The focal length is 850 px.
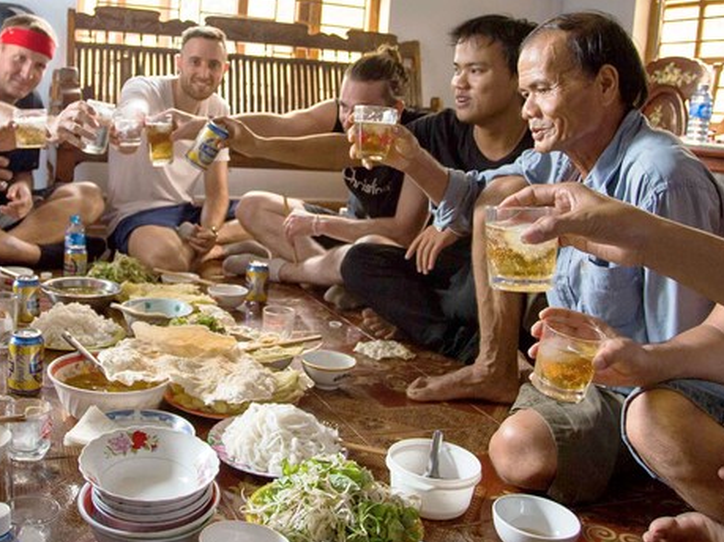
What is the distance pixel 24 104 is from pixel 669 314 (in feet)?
13.0

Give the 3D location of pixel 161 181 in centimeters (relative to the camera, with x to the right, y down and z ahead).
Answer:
(-122, -54, 505)

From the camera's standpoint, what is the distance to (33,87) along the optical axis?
487cm

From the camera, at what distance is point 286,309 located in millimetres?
4014

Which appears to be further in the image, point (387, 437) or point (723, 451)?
point (387, 437)

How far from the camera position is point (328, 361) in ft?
9.70

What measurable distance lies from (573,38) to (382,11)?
542 centimetres

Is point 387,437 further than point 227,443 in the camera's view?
Yes

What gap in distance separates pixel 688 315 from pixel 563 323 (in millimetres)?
588

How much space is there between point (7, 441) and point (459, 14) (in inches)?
274

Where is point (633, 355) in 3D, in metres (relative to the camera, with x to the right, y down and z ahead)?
(0.60, 0.19, 2.03)

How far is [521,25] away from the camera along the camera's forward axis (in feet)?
11.8

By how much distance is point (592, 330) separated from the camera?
2.13 m

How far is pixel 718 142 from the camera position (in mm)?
5901

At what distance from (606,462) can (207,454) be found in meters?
1.08

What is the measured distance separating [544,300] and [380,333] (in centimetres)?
73

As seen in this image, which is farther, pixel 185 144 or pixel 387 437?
pixel 185 144

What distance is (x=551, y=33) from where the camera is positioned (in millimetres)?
2776

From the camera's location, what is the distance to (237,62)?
22.7 ft

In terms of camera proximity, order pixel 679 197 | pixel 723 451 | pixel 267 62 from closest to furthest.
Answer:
pixel 723 451 < pixel 679 197 < pixel 267 62

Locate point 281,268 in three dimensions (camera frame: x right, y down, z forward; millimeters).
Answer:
(-455, -14, 4707)

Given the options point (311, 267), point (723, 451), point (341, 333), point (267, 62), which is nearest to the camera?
point (723, 451)

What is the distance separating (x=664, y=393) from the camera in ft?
6.80
